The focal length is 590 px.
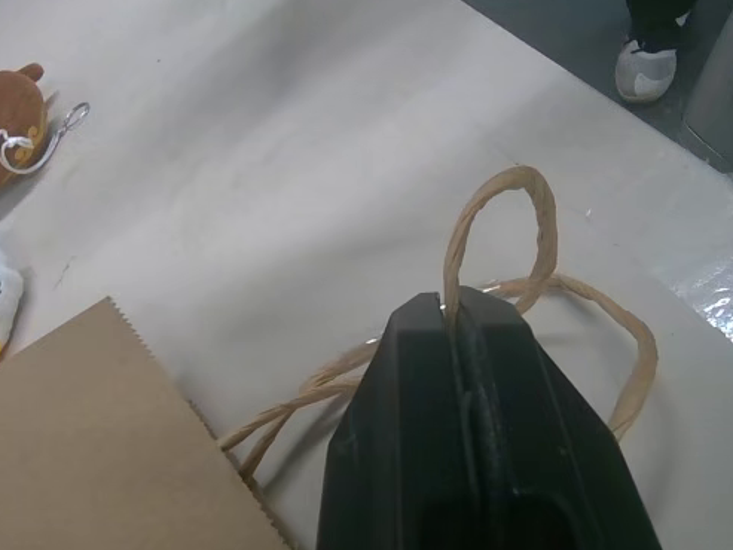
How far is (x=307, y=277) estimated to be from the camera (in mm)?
188

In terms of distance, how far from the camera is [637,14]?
2.965 ft

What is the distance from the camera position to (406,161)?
0.189m

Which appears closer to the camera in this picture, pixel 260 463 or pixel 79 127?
pixel 260 463

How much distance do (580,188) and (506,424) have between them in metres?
0.104

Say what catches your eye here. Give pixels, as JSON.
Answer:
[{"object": "cord handle", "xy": [506, 229]}]

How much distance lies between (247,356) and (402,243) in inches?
2.36

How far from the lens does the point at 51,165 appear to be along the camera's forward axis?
0.337 meters

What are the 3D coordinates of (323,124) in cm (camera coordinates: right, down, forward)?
(-1.6, -5.6, 22.0)

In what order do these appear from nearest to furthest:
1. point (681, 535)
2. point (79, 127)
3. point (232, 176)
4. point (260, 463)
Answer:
point (681, 535) → point (260, 463) → point (232, 176) → point (79, 127)

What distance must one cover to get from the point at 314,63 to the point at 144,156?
0.322 ft

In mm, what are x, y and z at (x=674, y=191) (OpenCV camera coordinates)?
(73, -20, 136)

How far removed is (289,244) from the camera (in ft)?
0.655

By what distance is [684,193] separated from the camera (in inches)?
5.28

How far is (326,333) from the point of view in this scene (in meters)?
0.172

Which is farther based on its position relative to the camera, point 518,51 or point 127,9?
point 127,9

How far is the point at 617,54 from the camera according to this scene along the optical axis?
1.013m

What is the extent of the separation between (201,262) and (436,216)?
97 mm
